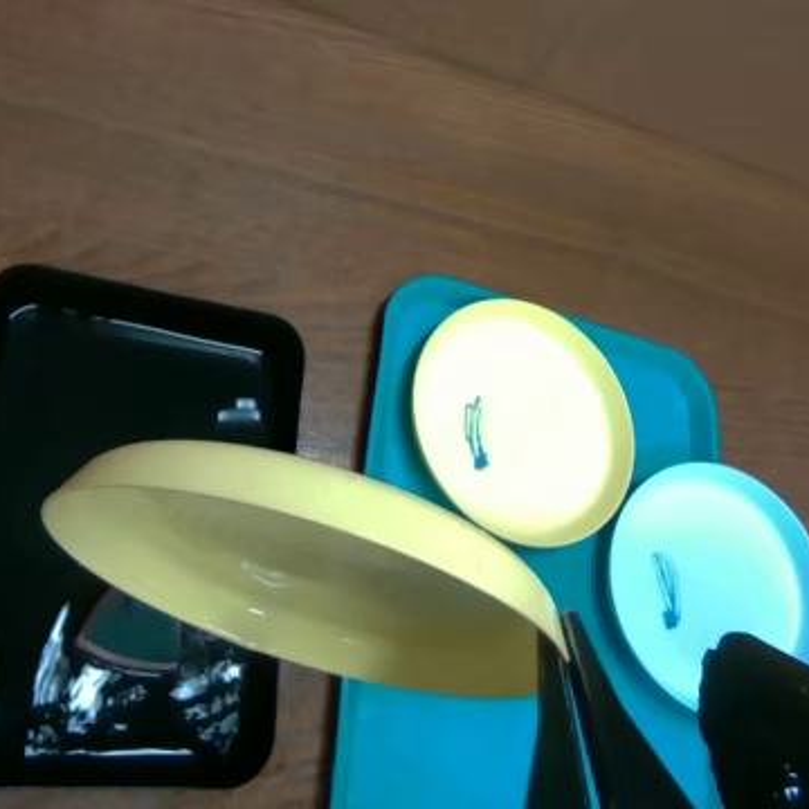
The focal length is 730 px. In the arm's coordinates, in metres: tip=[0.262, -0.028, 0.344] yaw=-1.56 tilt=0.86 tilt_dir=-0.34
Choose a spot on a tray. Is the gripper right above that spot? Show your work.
Tray: pixel (430, 751)
Spot straight below the gripper: (111, 656)
Offset right in the picture ≈ 0.196 m
Offset up in the picture ≈ -0.054 m
Picture right, in the arm's axes = (cos(yaw), sin(yaw)) = (cos(-1.56), sin(-1.56)) = (0.011, -1.000)
Picture up, in the arm's axes = (-sin(yaw), cos(yaw)) = (1.000, 0.011)
Move = offset right × picture right + offset up × picture up = 0.196 × (0.011, -1.000) + (-0.054) × (1.000, 0.011) = (-0.052, -0.197) m
Goal = tip + move = (0.262, -0.028) + (-0.052, -0.197) = (0.210, -0.225) m
Length of the move = √((-0.052)² + (-0.197)²) = 0.204 m
Lined up (within 0.02 m)? 0.204 ≥ 0.02, so no
